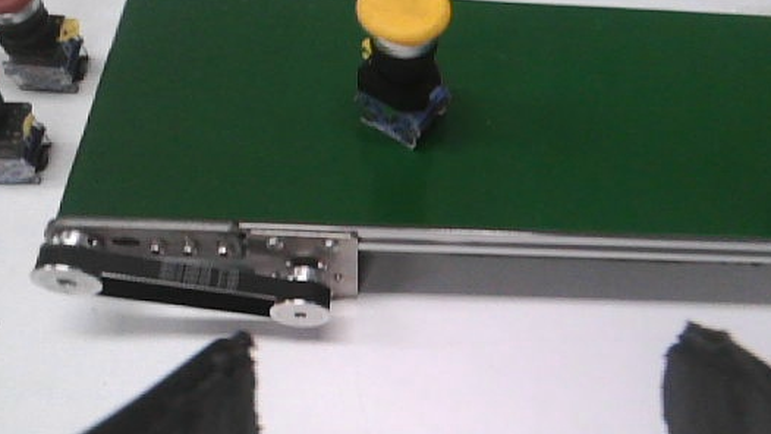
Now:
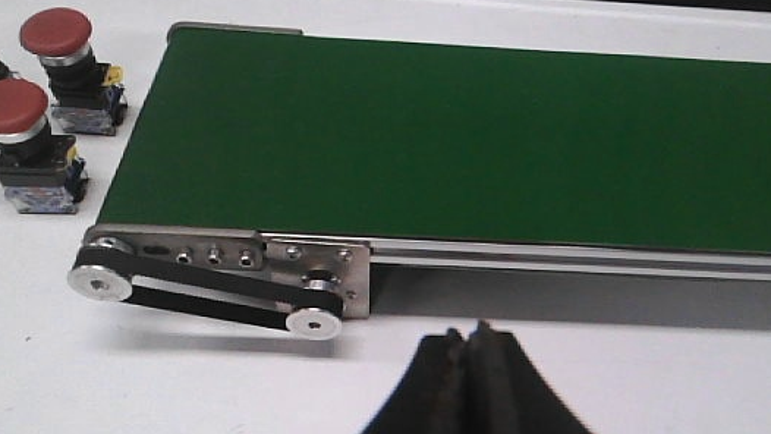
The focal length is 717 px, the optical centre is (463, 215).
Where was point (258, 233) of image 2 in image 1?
[236, 225]
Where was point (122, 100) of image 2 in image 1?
[82, 52]
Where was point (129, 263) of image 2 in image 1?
[96, 260]
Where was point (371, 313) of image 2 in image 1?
[360, 291]
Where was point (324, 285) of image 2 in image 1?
[309, 273]
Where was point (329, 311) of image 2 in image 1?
[315, 302]
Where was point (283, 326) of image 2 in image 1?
[268, 315]
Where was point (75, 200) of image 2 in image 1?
[37, 169]
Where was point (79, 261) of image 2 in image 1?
[42, 260]
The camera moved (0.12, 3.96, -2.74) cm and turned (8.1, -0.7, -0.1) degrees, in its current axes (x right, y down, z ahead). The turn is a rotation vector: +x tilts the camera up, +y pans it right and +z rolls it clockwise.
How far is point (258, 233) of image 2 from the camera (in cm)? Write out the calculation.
Same point in image 1: (236, 225)
Lens distortion: small
Without the rotation = (236, 225) rotated by (-8.1, 0.7, 0.1) degrees = (243, 327)
Disparity in y = 327 - 233 = 94 px
Pixels from centre = 327 - 215 = 112 px
Depth = (focal length * move down - pixels from centre * move ahead) / disparity = (717 * 3.96 - 112 * (-2.74)) / 94 = (2839.32 - (-306.88)) / 94 = 3146.2 / 94 = 33.5 cm
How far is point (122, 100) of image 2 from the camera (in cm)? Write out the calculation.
Same point in image 1: (82, 52)
Lens distortion: small
Without the rotation = (82, 52) rotated by (-8.1, 0.7, 0.1) degrees = (101, 156)
Disparity in y = 156 - 100 = 56 px
Pixels from centre = 156 - 215 = -59 px
Depth = (focal length * move down - pixels from centre * move ahead) / disparity = (717 * 3.96 - (-59) * (-2.74)) / 56 = (2839.32 - 161.66) / 56 = 2677.66 / 56 = 47.8 cm
